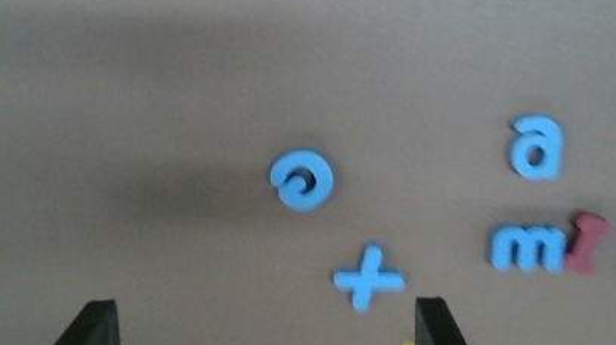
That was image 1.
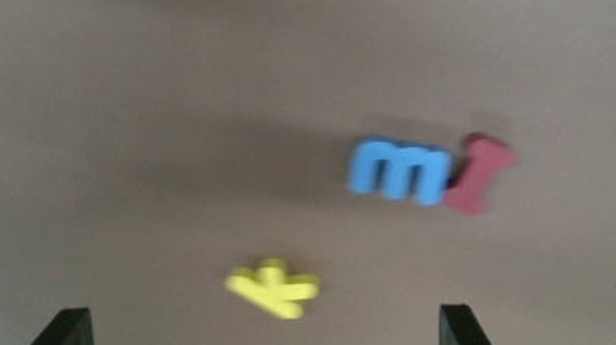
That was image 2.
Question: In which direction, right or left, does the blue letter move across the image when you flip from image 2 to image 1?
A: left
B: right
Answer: B

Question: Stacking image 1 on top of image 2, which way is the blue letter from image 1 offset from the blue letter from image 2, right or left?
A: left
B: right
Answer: B

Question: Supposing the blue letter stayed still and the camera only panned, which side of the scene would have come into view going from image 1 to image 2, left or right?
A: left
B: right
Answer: B

